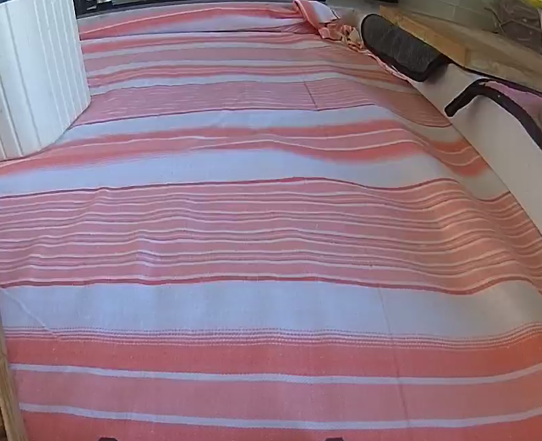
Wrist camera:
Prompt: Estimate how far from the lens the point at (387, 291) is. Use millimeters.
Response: 170

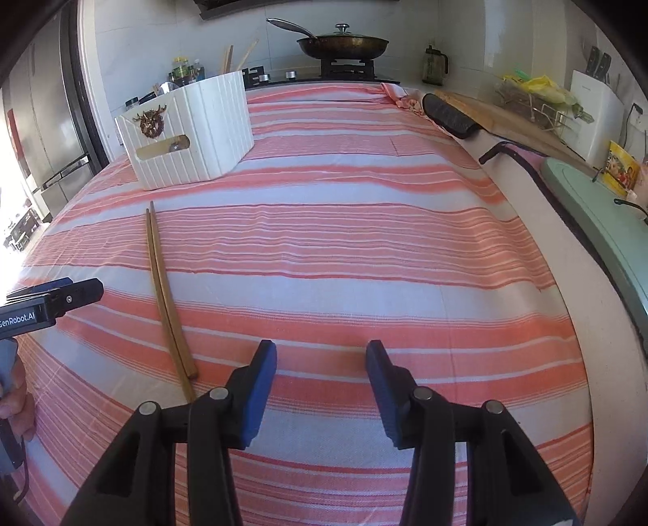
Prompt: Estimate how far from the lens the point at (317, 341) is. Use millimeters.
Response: 130

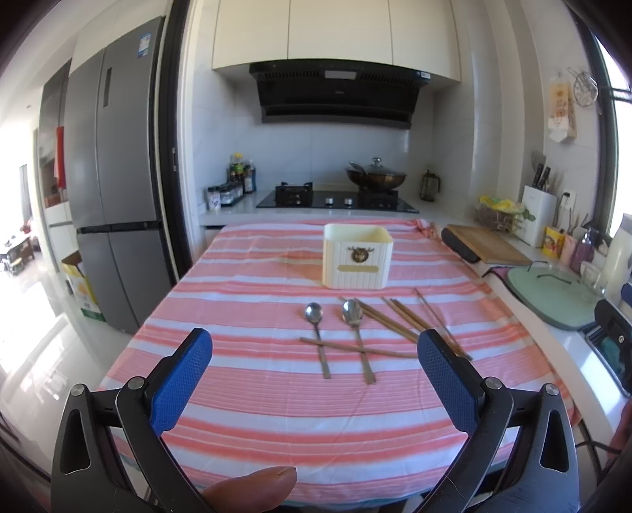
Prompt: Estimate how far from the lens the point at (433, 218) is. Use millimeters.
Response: 1002

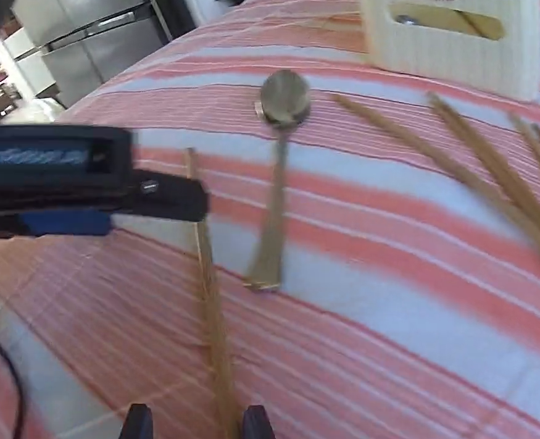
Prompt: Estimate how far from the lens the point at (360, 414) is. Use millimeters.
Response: 112

